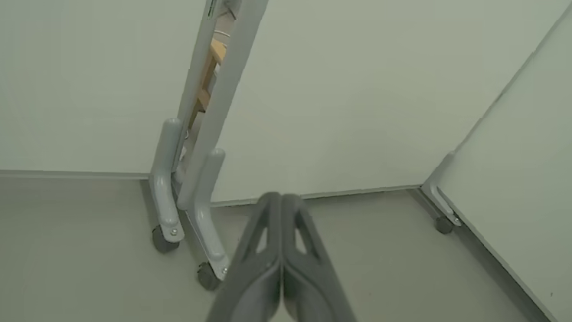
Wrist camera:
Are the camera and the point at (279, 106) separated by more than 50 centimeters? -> yes
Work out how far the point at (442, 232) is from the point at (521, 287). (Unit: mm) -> 275 millimeters
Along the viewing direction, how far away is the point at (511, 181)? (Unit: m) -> 1.091 meters
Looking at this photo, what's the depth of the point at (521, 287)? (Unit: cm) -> 112.1 centimeters
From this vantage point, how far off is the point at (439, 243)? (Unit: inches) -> 46.4 inches
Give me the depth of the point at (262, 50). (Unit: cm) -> 67.8 centimeters
